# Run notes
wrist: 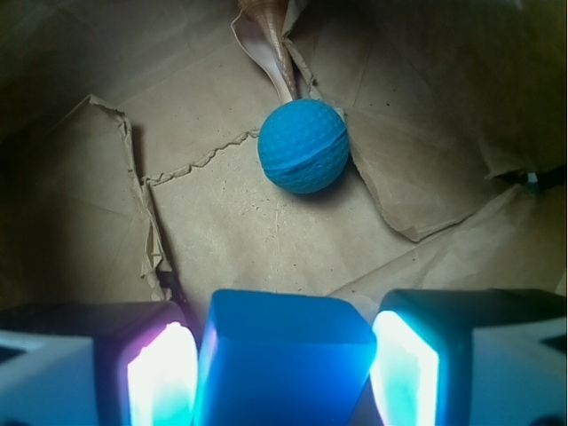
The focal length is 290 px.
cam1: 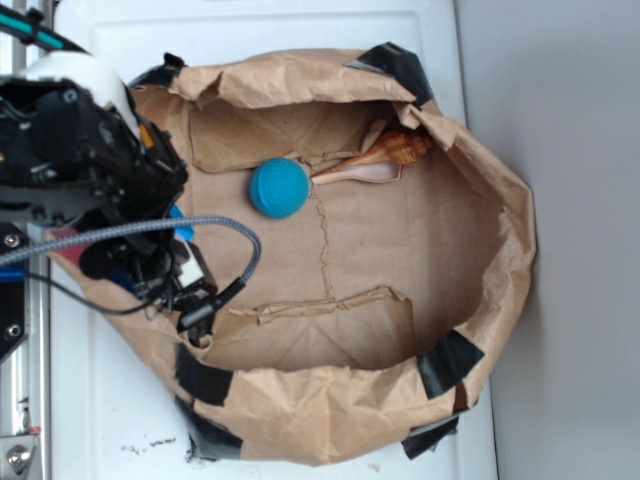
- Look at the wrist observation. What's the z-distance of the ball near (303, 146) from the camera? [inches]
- 4.5in
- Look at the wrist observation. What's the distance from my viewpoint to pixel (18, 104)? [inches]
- 6.2in
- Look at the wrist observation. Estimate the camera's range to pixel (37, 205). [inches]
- 6.4in
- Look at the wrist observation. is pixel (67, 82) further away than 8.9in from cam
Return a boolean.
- false
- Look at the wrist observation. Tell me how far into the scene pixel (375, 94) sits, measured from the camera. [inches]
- 5.9in
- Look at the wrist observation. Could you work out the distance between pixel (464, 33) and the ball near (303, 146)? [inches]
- 3.5in
